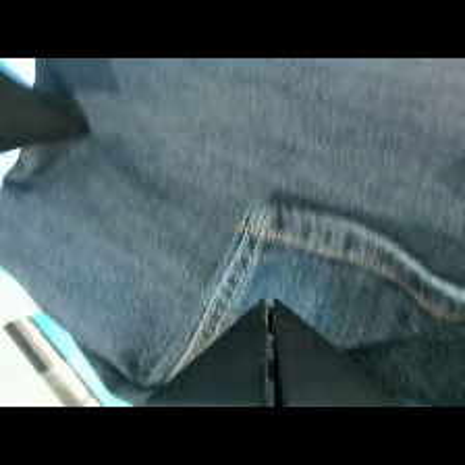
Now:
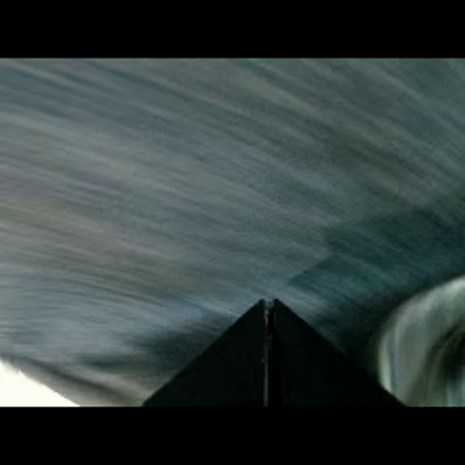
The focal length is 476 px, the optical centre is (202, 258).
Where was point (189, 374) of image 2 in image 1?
on the gripper
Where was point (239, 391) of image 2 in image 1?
on the gripper
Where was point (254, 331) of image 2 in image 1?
on the gripper
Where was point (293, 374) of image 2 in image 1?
on the gripper
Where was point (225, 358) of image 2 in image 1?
on the gripper
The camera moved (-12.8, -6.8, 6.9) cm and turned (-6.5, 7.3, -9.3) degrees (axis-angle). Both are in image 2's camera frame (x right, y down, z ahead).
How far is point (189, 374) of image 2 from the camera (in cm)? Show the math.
Match in image 1: it moves with the camera, so can't triangulate
Estimated depth: about 10.9 cm
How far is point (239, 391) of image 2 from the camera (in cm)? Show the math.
Match in image 1: it moves with the camera, so can't triangulate
Estimated depth: about 10.2 cm
